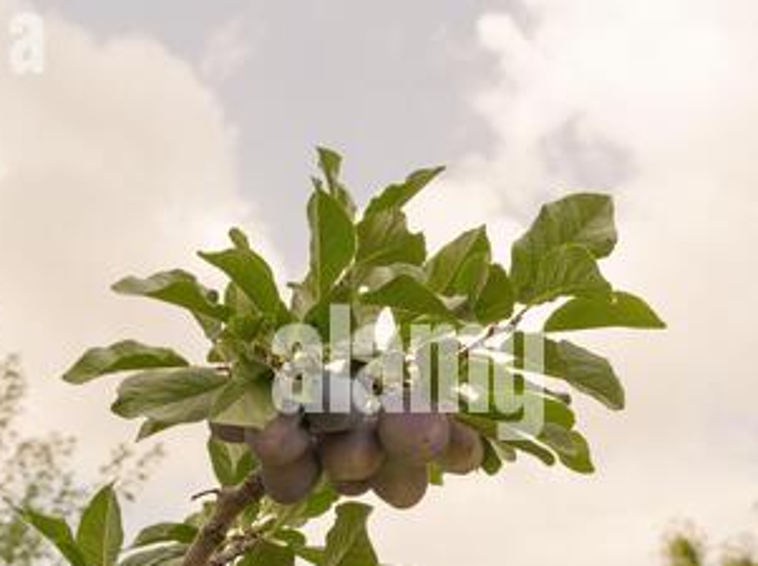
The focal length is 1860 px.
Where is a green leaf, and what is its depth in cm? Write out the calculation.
Pixel: (122, 360)
Opposite edges: (64, 376), (180, 355)
Apparent size = √((180 - 64)² + (376 - 355)²) = 118 px
True size ≈ 7.2 cm
Distance from the camera = focal length · true size / apparent size = 1860 · 7.2 / 118 = 113.5 cm
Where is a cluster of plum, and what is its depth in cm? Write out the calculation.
Pixel: (358, 451)
Opposite edges: (212, 436), (482, 449)
Apparent size = √((482 - 212)² + (449 - 436)²) = 270 px
True size ≈ 16.0 cm
Distance from the camera = focal length · true size / apparent size = 1860 · 16.0 / 270 = 110.2 cm
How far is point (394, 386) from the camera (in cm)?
112.3
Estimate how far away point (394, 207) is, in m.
1.177
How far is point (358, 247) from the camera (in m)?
1.156
